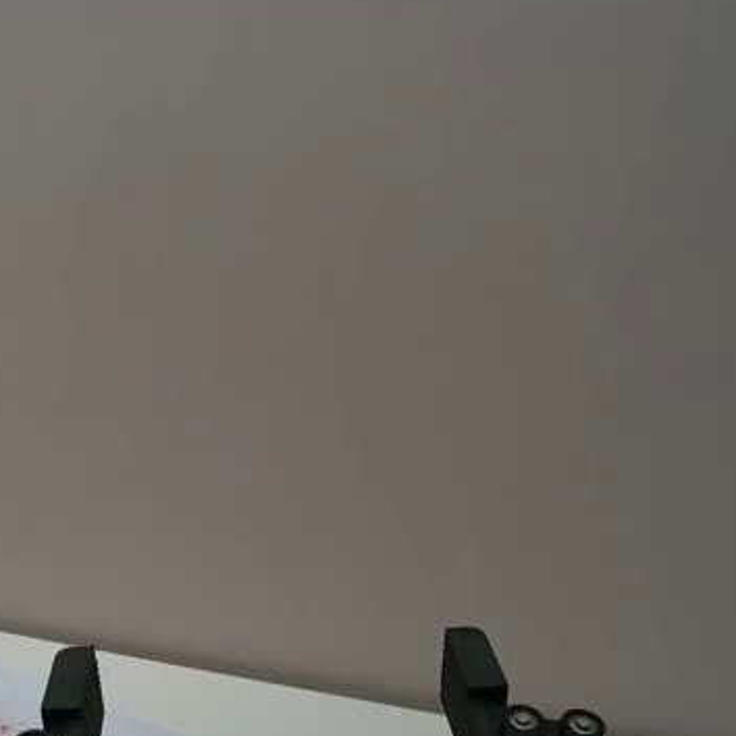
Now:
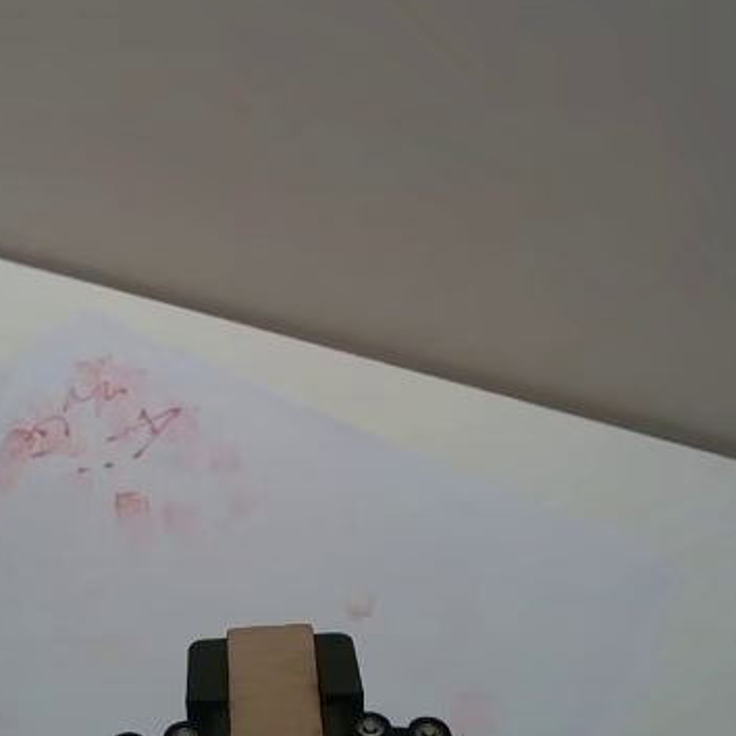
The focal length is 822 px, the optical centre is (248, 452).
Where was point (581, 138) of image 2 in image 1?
[290, 494]
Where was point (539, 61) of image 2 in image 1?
[251, 447]
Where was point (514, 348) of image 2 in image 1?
[281, 646]
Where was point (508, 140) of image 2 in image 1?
[242, 498]
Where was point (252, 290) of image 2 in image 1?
[72, 615]
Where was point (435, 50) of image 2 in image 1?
[181, 442]
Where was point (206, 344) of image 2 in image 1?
[34, 665]
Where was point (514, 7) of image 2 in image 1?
[227, 415]
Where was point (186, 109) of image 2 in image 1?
[8, 483]
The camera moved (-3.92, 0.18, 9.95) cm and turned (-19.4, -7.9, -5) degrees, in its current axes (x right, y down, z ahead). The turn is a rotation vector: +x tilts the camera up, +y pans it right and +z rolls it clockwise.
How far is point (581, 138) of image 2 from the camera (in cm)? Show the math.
Same point in image 1: (290, 494)
Lens distortion: small
Corrected for the turn = (290, 494) rotated by (19.4, 7.9, 5) degrees = (419, 216)
Parallax in x = 419 - 581 = -162 px
Pixels from centre = 419 - 248 = 171 px
Depth = (focal length * move right - pixels from centre * move ahead) / parallax = (822 * (-3.92) - 171 * 9.95) / (-162) = (-3222.24 - 1701.45) / (-162) = -4923.69 / (-162) = 30.4 cm
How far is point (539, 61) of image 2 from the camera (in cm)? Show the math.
Same point in image 1: (251, 447)
Lens distortion: small
Corrected for the turn = (251, 447) rotated by (19.4, 7.9, 5) degrees = (383, 161)
Parallax in x = 383 - 539 = -156 px
Pixels from centre = 383 - 248 = 135 px
Depth = (focal length * move right - pixels from centre * move ahead) / parallax = (822 * (-3.92) - 135 * 9.95) / (-156) = (-3222.24 - 1343.25) / (-156) = -4565.49 / (-156) = 29.3 cm
